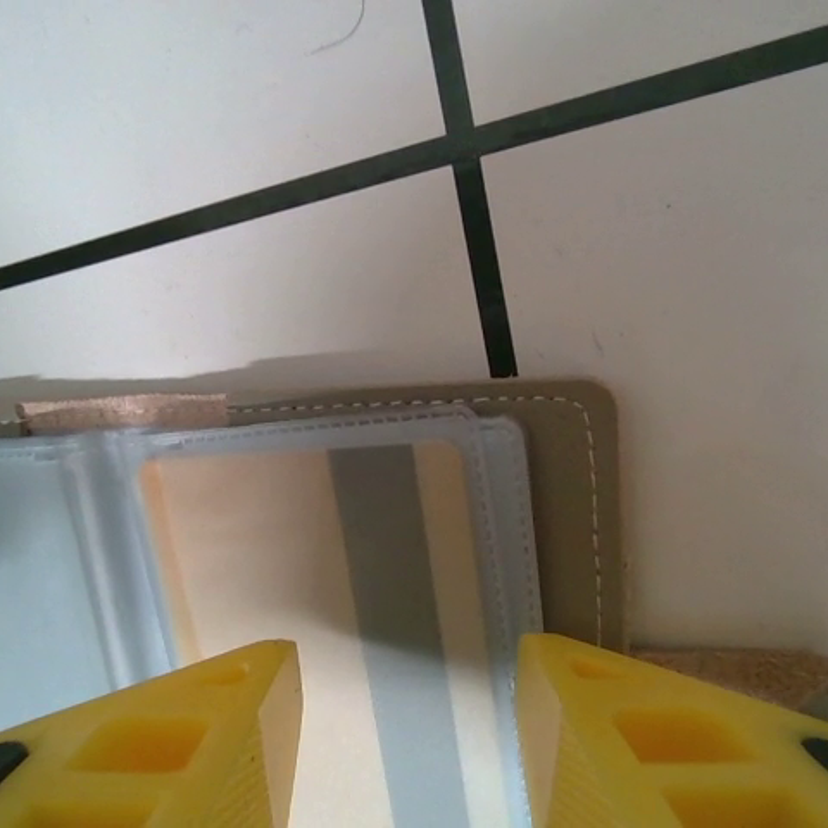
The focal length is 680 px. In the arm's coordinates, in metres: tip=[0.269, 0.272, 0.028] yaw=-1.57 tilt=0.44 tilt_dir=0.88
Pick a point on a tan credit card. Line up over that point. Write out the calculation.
Tan credit card: at (257, 552)
Spot straight below the gripper: (436, 628)
Offset right in the picture ≈ -0.031 m
Offset up in the picture ≈ 0.009 m
Picture right, in the arm's axes = (cos(yaw), sin(yaw)) = (cos(-1.57), sin(-1.57)) = (0.001, -1.000)
Picture up, in the arm's axes = (-sin(yaw), cos(yaw)) = (1.000, 0.001)
Move = offset right · picture right + offset up · picture up = -0.031 · (0.001, -1.000) + 0.009 · (1.000, 0.001) = (0.009, 0.031) m
Target = tip + move = (0.269, 0.272) + (0.009, 0.031) = (0.278, 0.303) m
Length of the move = √(0.009² + 0.031²) = 0.032 m
Lined up to begin with (within 0.02 m)? 0.032 ≥ 0.02, so no
